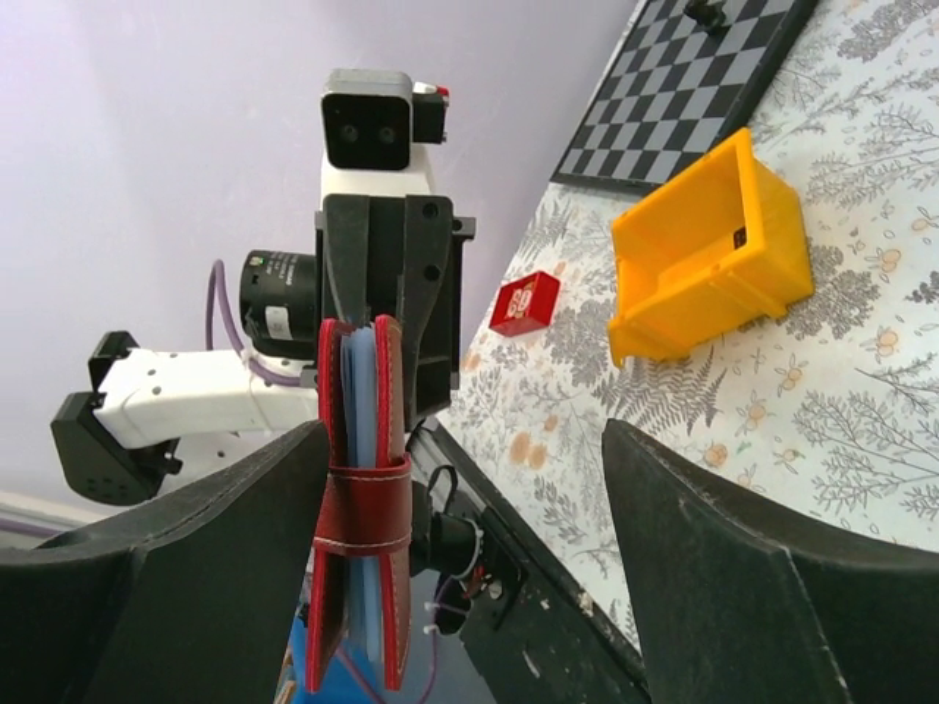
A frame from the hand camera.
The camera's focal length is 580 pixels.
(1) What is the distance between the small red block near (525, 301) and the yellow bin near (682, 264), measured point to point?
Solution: 232 millimeters.
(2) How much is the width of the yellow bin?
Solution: 176 millimeters.
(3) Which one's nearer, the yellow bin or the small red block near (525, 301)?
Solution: The yellow bin.
